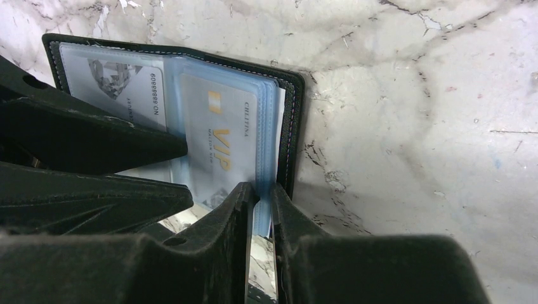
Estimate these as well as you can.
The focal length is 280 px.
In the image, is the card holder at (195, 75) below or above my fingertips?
above

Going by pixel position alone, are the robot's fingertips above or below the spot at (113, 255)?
above

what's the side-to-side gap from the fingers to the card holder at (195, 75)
3.4 cm to the left

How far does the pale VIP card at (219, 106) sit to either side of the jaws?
2.1 cm to the left

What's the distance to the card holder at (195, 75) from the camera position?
14.3 cm

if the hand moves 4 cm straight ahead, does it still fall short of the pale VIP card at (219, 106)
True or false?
false

